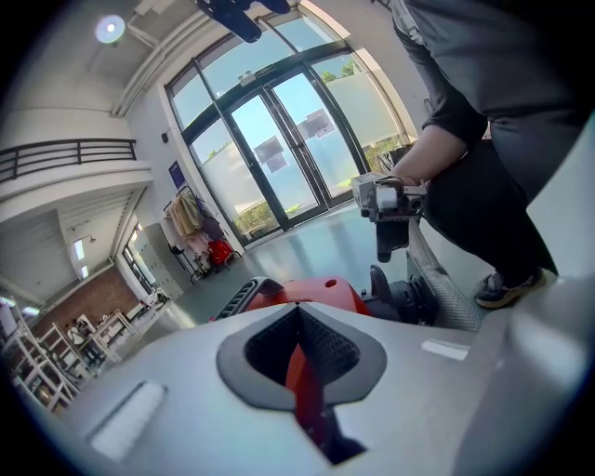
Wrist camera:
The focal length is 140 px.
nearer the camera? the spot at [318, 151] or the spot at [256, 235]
the spot at [318, 151]
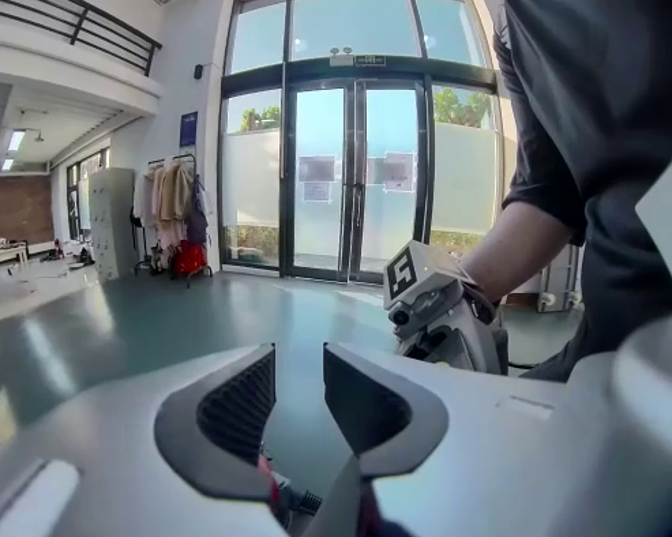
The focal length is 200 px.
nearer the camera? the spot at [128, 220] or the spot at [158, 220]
the spot at [158, 220]
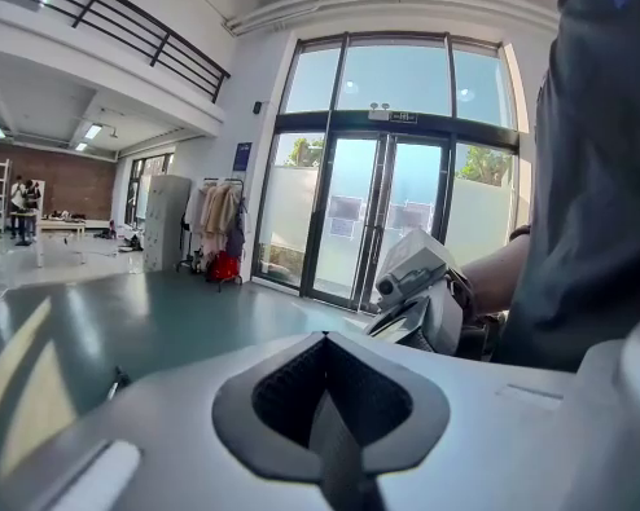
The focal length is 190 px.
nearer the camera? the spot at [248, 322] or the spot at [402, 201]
the spot at [248, 322]
